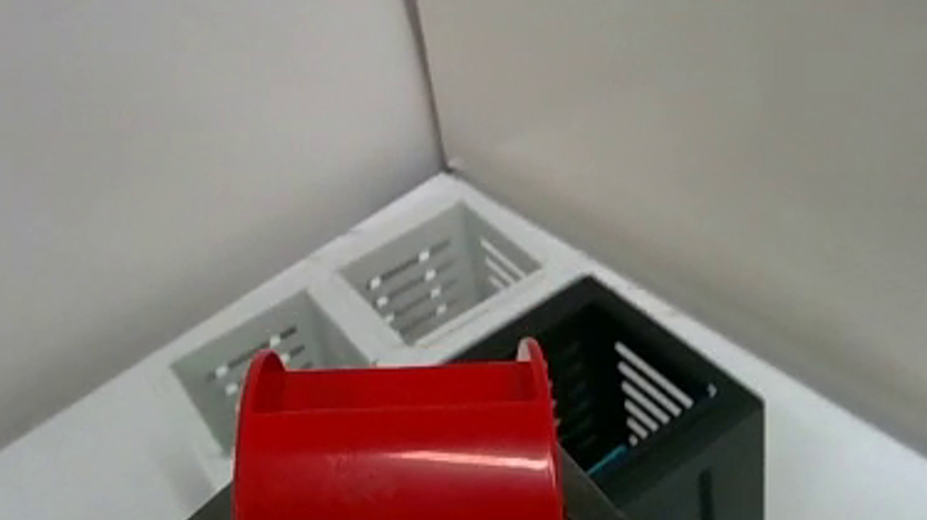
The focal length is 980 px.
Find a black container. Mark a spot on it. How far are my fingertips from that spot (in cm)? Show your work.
Where the fingertips would meet: at (419, 463), depth ≈ 14.9 cm
Black container: at (692, 496), depth ≈ 37.7 cm
Forward = object depth - fingertip depth = 37.7 - 14.9 = 22.8 cm
Right of the fingertips ≈ 9.7 cm
Down from the fingertips ≈ 4.2 cm
Total distance = √(forward² + right² + down²) = √(22.8² + 9.7² + 4.2²) = 25.1 cm
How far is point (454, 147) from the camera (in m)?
0.779
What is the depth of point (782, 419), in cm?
52.3
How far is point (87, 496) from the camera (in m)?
0.591
